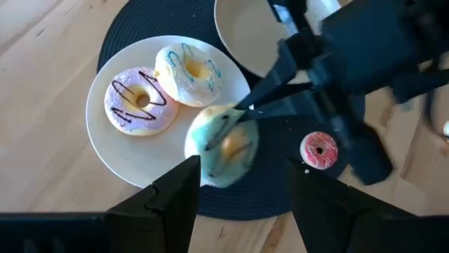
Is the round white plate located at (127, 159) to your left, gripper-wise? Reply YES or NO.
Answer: YES
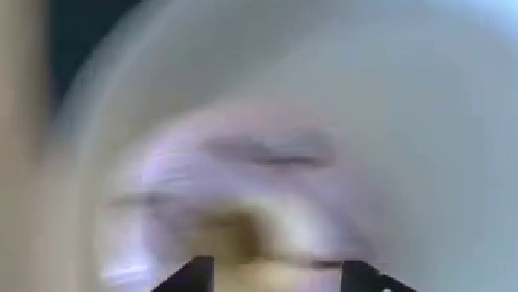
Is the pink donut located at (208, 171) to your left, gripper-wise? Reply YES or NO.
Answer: YES
